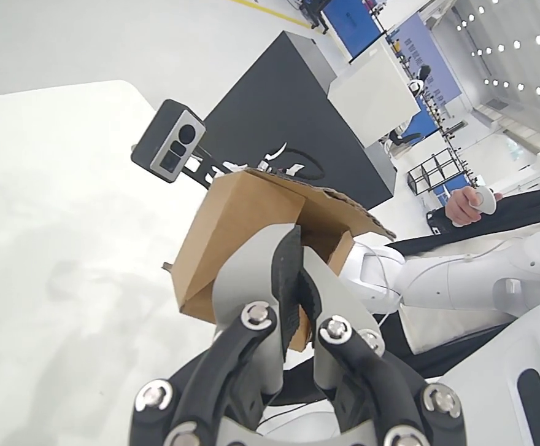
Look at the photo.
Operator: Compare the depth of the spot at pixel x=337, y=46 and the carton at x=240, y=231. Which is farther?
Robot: The spot at pixel x=337, y=46
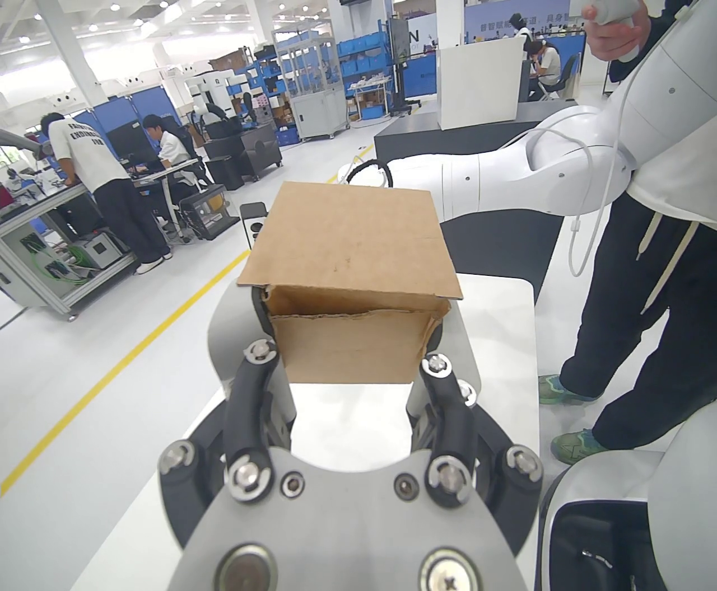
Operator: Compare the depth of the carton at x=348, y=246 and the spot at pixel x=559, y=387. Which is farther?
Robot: The spot at pixel x=559, y=387
